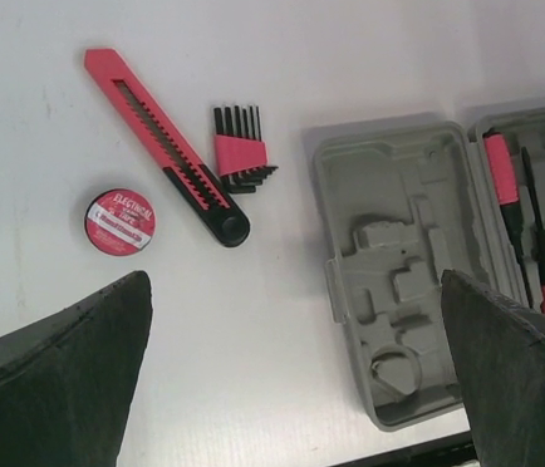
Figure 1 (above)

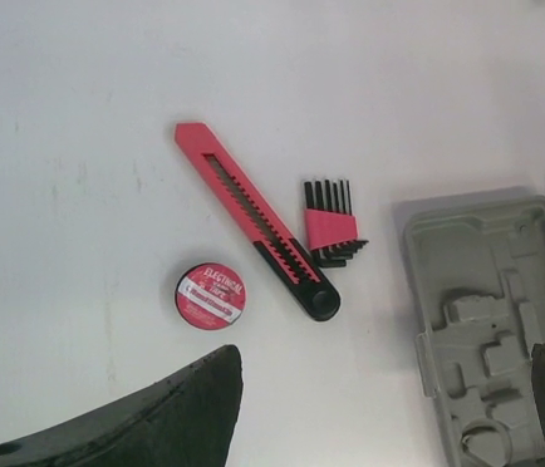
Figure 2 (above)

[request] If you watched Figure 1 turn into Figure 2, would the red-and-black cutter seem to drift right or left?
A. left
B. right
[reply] B
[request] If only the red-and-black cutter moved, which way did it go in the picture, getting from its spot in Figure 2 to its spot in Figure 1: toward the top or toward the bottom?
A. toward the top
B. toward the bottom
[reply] A
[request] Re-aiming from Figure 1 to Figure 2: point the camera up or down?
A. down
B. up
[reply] B
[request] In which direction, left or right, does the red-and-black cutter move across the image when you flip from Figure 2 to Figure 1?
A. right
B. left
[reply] B
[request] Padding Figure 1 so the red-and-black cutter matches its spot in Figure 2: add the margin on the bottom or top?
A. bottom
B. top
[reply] B
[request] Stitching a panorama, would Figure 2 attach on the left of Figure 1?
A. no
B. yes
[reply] B
